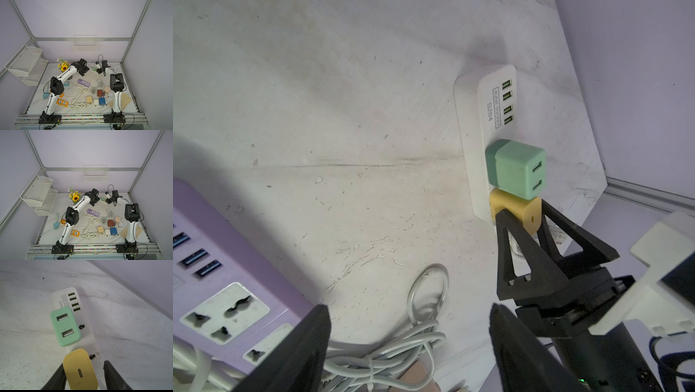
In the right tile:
Measured along the approach axis, the fingertips are short of the white power strip @ column 478, row 134 by 15 cm.
In end-effector coordinates, the vertical delta from the gripper's pointing axis to the white power strip @ column 478, row 134 is 4 cm up.
In the photo, the white power strip @ column 478, row 134 is found to the right of the gripper.
